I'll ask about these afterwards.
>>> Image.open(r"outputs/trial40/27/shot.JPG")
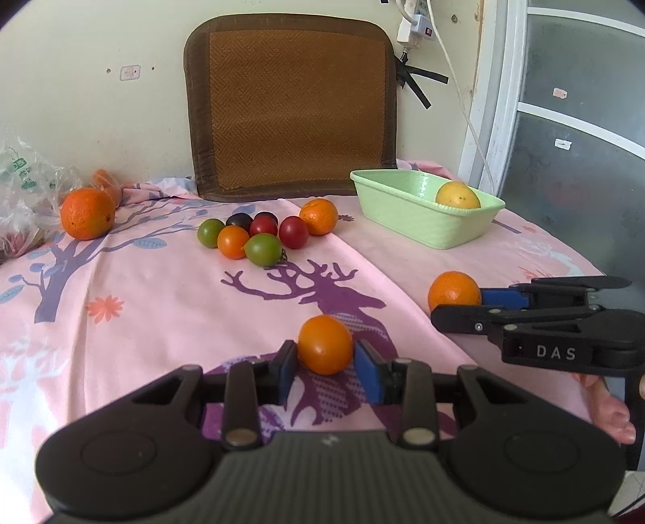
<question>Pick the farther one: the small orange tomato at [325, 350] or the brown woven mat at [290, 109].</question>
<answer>brown woven mat</answer>
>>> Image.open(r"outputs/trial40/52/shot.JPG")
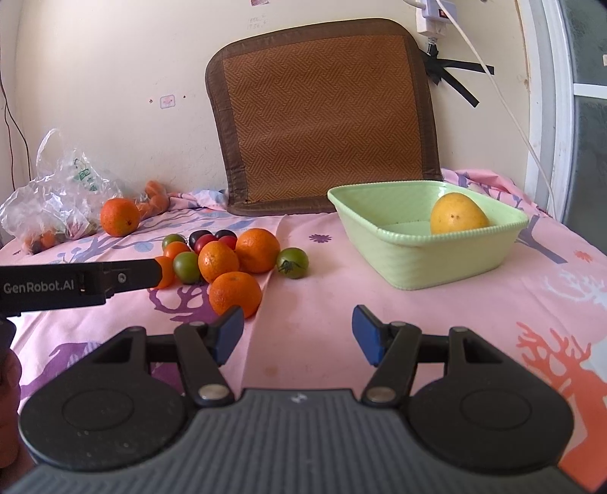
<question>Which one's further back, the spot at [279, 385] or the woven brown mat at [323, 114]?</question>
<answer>woven brown mat at [323, 114]</answer>
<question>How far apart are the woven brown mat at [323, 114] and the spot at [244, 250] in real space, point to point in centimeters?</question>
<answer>31.6</answer>
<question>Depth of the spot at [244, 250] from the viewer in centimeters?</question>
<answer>24.4</answer>
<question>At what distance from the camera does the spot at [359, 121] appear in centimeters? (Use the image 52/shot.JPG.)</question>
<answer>44.1</answer>
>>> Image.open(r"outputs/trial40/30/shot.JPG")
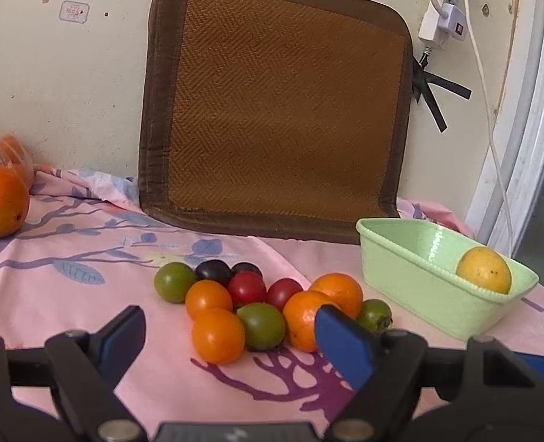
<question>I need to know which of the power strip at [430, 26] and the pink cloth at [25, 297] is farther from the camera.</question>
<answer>power strip</answer>
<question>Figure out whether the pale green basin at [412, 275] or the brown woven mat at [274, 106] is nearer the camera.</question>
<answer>pale green basin</answer>
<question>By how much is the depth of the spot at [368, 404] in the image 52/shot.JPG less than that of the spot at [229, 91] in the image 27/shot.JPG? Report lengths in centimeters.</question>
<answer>34.1</answer>
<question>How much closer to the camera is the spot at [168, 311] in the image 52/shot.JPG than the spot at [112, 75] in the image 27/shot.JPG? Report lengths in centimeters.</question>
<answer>8.0</answer>
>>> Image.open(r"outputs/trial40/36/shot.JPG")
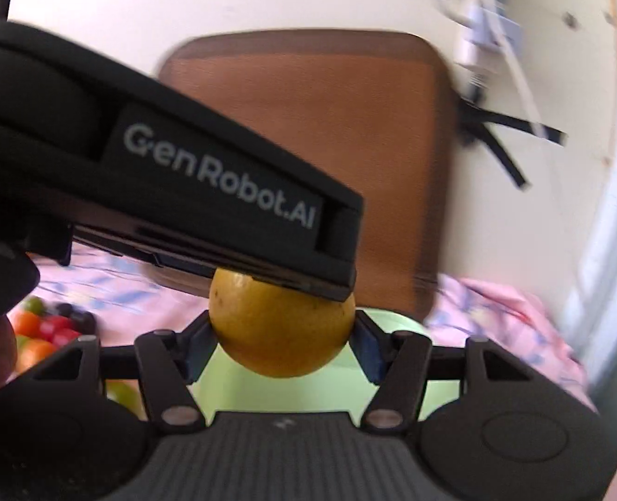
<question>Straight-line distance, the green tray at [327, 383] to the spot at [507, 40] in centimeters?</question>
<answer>39.1</answer>
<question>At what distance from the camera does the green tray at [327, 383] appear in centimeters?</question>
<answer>27.2</answer>
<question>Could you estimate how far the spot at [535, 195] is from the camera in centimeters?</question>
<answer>38.9</answer>
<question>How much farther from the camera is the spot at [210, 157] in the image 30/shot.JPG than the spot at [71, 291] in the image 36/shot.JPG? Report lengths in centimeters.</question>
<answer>16.9</answer>
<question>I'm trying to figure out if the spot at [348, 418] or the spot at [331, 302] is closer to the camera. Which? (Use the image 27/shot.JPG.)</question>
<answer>spot at [348, 418]</answer>
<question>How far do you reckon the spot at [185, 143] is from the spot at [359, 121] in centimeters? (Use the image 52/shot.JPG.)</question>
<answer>32.8</answer>
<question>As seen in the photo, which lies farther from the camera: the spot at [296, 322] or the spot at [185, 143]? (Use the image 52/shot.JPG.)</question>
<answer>spot at [185, 143]</answer>
